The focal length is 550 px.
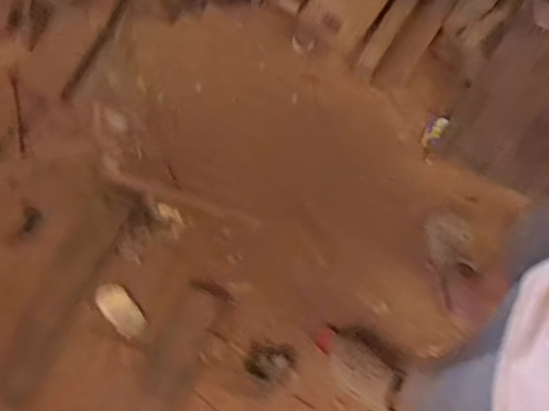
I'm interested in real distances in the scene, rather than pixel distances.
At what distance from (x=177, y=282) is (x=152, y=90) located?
0.52 meters

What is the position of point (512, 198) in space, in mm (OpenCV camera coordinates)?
(611, -19, 1419)

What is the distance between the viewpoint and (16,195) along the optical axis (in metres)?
1.42

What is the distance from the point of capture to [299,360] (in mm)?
1316

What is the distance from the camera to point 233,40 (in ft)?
4.96

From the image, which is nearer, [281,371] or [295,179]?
[281,371]

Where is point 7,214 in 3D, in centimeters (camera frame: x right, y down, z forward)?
(-67.4, 2.4, 139.1)

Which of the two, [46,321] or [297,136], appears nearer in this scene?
[46,321]

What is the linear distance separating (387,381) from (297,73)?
0.84m

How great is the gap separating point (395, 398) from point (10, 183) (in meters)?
1.09

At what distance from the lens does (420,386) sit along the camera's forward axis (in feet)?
4.19

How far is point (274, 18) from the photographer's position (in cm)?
152.0

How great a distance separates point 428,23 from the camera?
1.35 meters

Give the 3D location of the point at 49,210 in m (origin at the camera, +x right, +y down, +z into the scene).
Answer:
(-0.585, 0.014, 1.436)

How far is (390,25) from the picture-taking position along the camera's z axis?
54.00 inches

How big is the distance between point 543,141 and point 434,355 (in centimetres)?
56.6

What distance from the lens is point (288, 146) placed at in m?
1.53

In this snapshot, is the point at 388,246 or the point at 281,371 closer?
the point at 281,371

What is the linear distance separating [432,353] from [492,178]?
477 mm

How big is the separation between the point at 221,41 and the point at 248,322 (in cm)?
75.2

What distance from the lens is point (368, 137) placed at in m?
1.53
